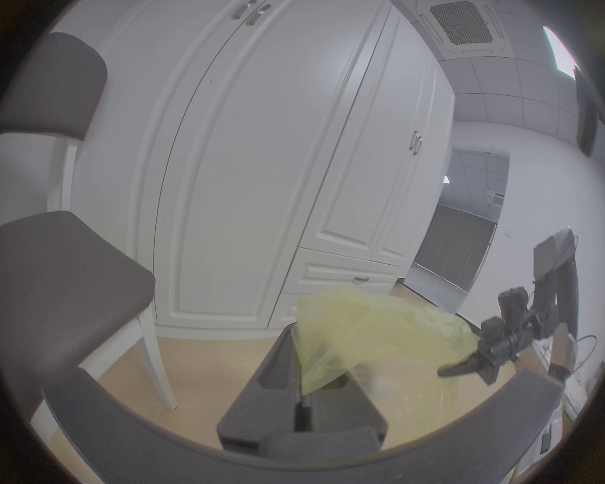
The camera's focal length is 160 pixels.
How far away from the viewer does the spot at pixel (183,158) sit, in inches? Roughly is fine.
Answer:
Estimated at 11 inches.
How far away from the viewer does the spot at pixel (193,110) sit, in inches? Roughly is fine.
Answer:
Estimated at 10 inches.
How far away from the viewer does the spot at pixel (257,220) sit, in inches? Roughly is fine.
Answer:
Estimated at 17 inches.
